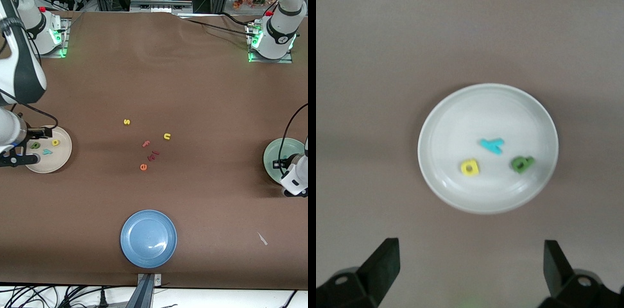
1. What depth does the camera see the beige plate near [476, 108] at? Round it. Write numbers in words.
thirty-four centimetres
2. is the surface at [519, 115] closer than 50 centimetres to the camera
yes
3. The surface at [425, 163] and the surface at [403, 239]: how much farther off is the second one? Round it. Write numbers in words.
eight centimetres
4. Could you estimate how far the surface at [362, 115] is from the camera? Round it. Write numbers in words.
thirty-five centimetres
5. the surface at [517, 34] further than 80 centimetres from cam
no
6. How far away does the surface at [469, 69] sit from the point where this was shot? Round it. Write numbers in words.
thirty-three centimetres
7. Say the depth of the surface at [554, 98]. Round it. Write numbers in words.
thirty-four centimetres
